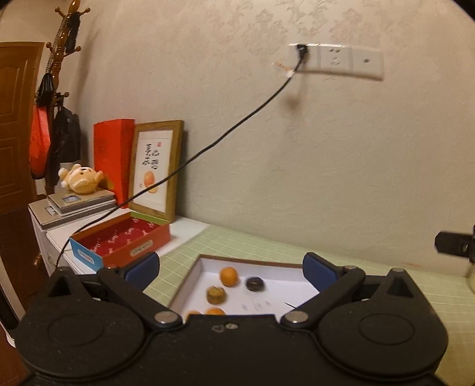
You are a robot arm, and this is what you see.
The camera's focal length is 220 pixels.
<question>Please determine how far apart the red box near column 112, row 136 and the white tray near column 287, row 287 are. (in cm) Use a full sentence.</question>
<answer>A string stretched from the red box near column 112, row 136 to the white tray near column 287, row 287 would measure 82 cm.</answer>
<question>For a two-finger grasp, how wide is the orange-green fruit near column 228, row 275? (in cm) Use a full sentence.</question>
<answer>From the image, the width of the orange-green fruit near column 228, row 275 is estimated at 4 cm.</answer>
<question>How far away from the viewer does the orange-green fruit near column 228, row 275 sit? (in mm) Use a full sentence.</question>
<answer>Looking through the camera, the orange-green fruit near column 228, row 275 is about 424 mm away.</answer>
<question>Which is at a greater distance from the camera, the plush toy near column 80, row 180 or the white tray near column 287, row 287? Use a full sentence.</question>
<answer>Between the plush toy near column 80, row 180 and the white tray near column 287, row 287, the more distant from the lens is the plush toy.</answer>
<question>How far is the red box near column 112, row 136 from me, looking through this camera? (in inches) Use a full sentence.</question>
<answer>The distance between the lens and the red box near column 112, row 136 is 30 in.</answer>
